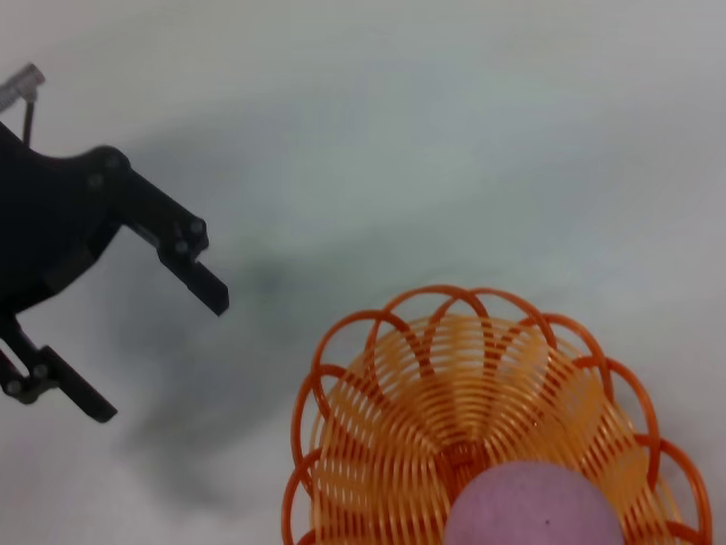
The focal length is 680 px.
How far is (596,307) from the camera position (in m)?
0.30

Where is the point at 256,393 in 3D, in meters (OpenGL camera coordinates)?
(-0.050, -0.053, -0.305)

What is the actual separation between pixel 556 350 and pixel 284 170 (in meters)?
0.20

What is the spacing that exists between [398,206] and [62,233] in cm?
16.4

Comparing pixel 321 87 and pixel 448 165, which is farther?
pixel 321 87

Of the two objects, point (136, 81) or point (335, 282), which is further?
point (136, 81)

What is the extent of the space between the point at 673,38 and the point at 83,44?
1.323 ft

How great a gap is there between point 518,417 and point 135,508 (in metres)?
0.16

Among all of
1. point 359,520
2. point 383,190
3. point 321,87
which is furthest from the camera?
point 321,87

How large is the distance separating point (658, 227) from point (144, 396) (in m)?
0.25

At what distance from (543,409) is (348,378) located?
7.2cm

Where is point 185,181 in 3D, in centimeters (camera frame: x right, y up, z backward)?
(-10.7, 5.4, -39.9)

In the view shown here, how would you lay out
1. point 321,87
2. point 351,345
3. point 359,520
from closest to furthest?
point 359,520 < point 351,345 < point 321,87

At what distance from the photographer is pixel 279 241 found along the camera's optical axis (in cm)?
35.7

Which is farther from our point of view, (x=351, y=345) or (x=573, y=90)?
(x=573, y=90)

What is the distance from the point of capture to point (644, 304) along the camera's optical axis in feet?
0.96

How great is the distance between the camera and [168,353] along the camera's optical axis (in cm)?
32.8

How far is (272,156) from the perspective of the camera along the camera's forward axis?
39.7 centimetres

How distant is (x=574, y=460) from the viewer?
0.24 metres

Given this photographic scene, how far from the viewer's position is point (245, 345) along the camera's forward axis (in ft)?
1.05

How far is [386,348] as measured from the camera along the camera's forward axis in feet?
0.87

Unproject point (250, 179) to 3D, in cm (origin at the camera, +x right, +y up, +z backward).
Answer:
(-6.8, 5.3, -38.9)

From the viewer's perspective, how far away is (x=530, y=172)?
349mm
